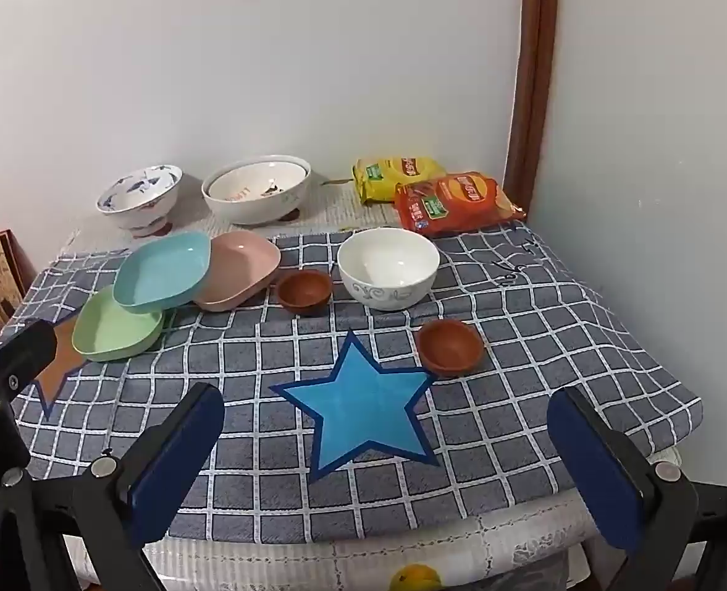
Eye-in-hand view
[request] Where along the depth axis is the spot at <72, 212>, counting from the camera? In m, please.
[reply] 0.689m or so.
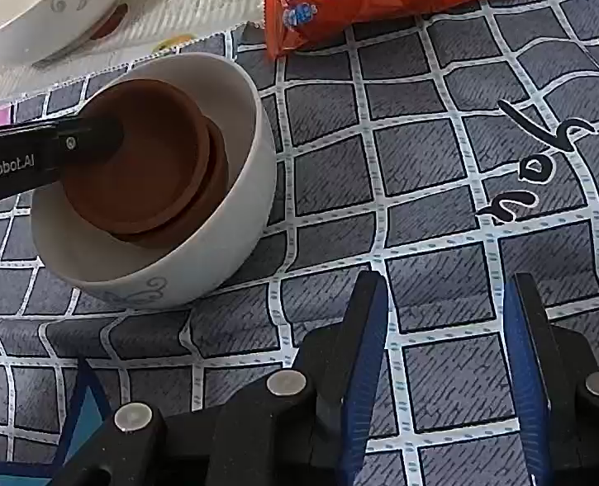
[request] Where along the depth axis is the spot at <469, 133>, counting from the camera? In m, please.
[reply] 0.221m or so.
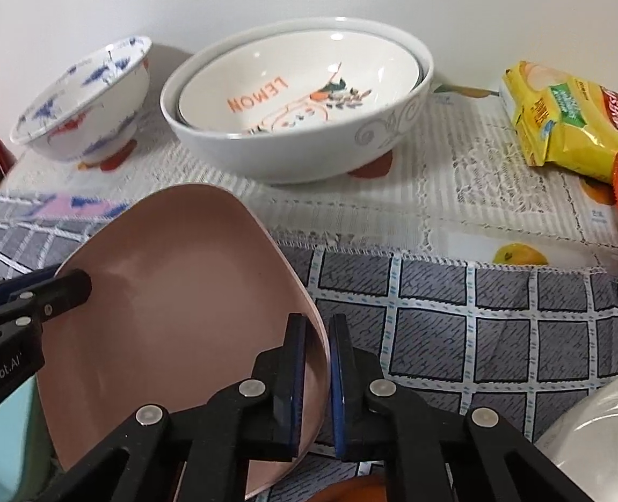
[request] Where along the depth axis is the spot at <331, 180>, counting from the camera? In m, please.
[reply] 0.224m or so.
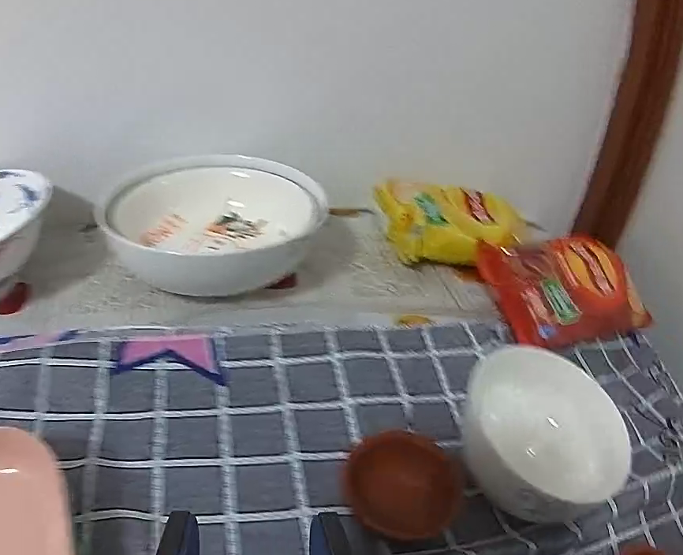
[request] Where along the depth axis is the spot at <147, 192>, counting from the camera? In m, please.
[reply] 0.445m or so.
